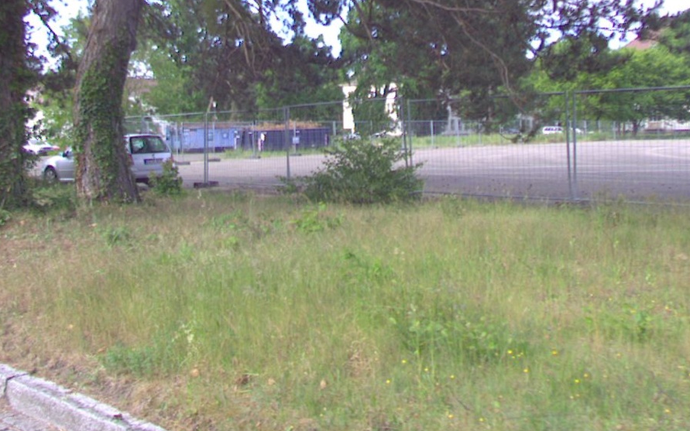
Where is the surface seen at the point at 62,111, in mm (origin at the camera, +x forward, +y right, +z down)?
(17889, -6709, -2399)

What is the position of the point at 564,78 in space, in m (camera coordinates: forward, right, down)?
(11.66, 3.31, -2.02)

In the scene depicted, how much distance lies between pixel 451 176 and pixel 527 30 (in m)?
14.8

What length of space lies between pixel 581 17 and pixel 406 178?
4720 mm

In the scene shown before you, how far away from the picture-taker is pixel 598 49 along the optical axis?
10.3 meters

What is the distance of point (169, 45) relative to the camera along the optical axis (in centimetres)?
1866

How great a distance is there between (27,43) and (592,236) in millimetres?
7474

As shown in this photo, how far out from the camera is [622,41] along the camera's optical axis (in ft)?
34.2

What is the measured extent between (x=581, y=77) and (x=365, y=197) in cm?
391

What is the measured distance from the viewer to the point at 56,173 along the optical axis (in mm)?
20072

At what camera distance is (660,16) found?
9.44m

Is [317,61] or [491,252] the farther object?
[317,61]

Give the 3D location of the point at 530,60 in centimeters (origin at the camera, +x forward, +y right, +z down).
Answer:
(1107, 266, -217)

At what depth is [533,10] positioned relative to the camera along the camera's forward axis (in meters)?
10.2

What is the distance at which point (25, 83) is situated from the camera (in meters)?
9.86

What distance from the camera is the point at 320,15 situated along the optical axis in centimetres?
1944

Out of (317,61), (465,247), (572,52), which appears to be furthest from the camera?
(317,61)

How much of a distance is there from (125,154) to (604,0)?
7.20m

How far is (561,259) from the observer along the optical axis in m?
7.34

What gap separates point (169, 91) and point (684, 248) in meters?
49.5

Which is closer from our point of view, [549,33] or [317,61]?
[549,33]

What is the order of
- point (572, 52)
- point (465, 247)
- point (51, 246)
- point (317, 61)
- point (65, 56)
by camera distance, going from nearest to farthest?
point (465, 247) < point (51, 246) < point (572, 52) < point (65, 56) < point (317, 61)

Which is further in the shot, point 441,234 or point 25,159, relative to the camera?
point 25,159
